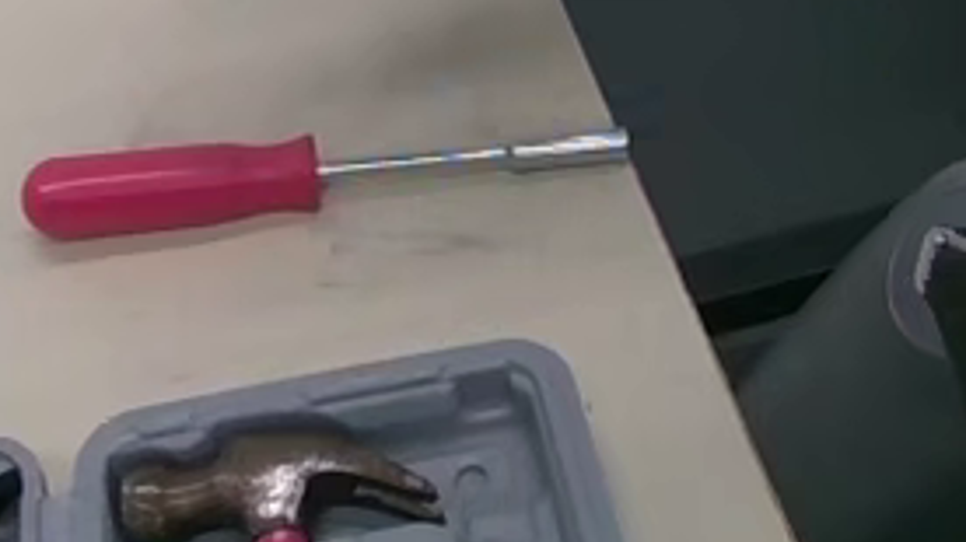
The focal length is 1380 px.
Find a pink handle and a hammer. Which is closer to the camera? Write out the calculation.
Pink handle: pixel (99, 194), depth ≈ 38.5 cm
Hammer: pixel (264, 487), depth ≈ 31.2 cm
Compare the depths: 31.2 < 38.5
Closer: hammer
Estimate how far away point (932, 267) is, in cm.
10.5
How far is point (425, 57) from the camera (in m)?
0.424
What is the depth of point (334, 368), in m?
0.329
